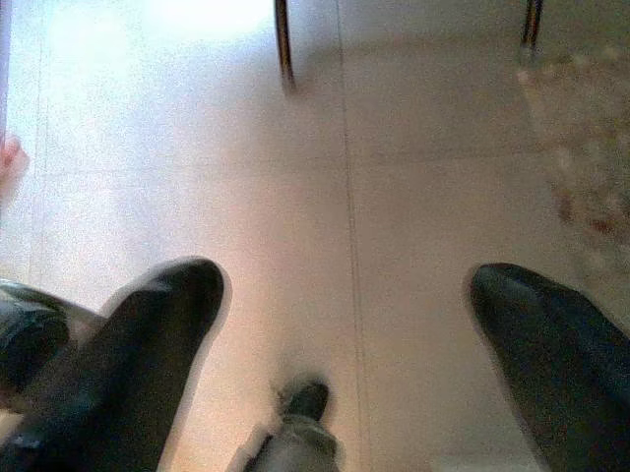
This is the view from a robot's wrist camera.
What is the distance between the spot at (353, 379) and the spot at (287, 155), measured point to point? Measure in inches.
15.4in

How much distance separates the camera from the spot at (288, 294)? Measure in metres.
0.658m

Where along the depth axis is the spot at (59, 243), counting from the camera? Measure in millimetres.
710mm

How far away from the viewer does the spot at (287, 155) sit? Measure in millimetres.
695mm

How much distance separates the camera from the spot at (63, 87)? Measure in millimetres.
753mm

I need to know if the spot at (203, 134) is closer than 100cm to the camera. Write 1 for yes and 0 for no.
1

